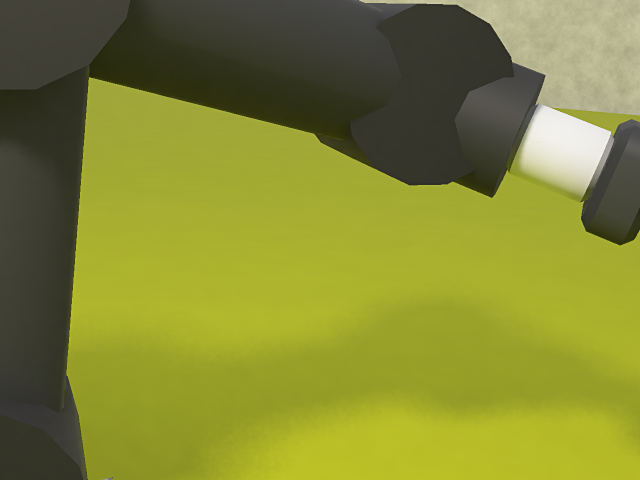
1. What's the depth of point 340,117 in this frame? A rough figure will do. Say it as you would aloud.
Fifty centimetres
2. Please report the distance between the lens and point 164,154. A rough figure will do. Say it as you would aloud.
Two hundred eight centimetres
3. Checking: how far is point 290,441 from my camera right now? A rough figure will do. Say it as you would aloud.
Seventy-two centimetres
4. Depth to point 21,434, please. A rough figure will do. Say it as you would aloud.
Thirty-eight centimetres
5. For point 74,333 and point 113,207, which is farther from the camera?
Point 113,207
